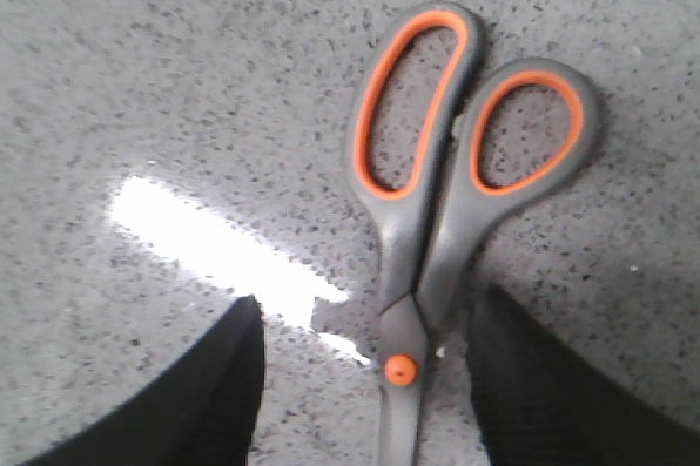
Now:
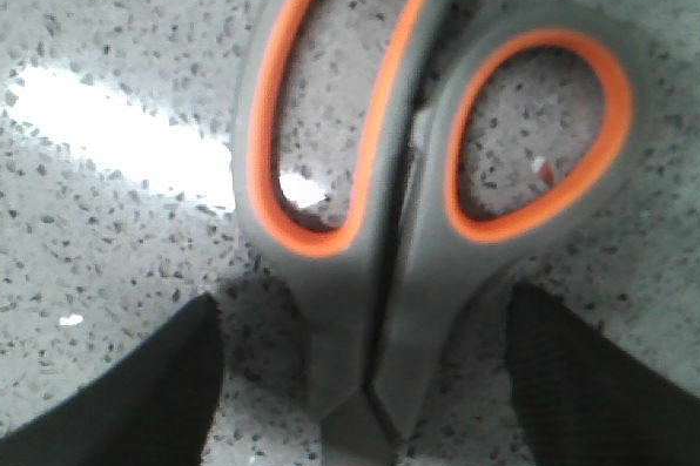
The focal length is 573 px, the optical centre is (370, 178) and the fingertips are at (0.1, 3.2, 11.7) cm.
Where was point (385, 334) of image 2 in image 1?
[428, 255]
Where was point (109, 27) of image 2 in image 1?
[282, 68]
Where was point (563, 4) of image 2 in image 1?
[546, 60]
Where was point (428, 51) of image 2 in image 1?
[463, 83]
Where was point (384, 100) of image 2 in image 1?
[437, 108]
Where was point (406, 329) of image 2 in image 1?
[442, 249]
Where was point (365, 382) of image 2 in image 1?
[414, 287]
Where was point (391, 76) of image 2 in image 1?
[441, 94]
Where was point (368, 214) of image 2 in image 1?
[422, 174]
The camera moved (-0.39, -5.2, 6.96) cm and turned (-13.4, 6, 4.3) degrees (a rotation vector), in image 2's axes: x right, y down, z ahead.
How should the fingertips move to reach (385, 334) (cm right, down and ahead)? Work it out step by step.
Same point in image 1: (428, 255)
Lens distortion: small
Corrected for the turn = (428, 255) rotated by (13.4, -6, -4.3) degrees = (368, 118)
Shift in y = 118 - 334 = -216 px
Pixels from centre = 118 - 178 = -60 px
Depth = (focal length * move down - pixels from centre * move ahead) / shift = (573 * (-5.2) - (-60) * 6.96) / (-216) = (-2979.6 - (-417.6)) / (-216) = -2562 / (-216) = 11.9 cm
Right of the camera = (x - centre x) * depth / focal length = (385 - 370) * 11.9 / 573 = 0.3 cm
Down from the camera = (y - centre y) * depth / focal length = (334 - 178) * 11.9 / 573 = 3.2 cm
Offset = (right, down, depth) - fingertips = (0.3, 3.2, 11.9) - (0.1, 3.2, 11.7) = (0.2, 0.0, 0.2) cm
Between the fingers? yes
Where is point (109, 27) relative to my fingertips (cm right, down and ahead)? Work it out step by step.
Same point in image 1: (282, 68)
Lens distortion: small
Corrected for the turn = (282, 68) rotated by (13.4, -6, -4.3) degrees = (196, -75)
Shift in y = -75 - 27 = -102 px
Pixels from centre = -75 - 178 = -253 px
Depth = (focal length * move down - pixels from centre * move ahead) / shift = (573 * (-5.2) - (-253) * 6.96) / (-102) = (-2979.6 - (-1760.88)) / (-102) = -1218.72 / (-102) = 11.9 cm
Right of the camera = (x - centre x) * depth / focal length = (109 - 370) * 11.9 / 573 = -5.4 cm
Down from the camera = (y - centre y) * depth / focal length = (27 - 178) * 11.9 / 573 = -3.1 cm
Offset = (right, down, depth) - fingertips = (-5.4, -3.1, 11.9) - (0.1, 3.2, 11.7) = (-5.5, -6.3, 0.2) cm
Between the fingers? no
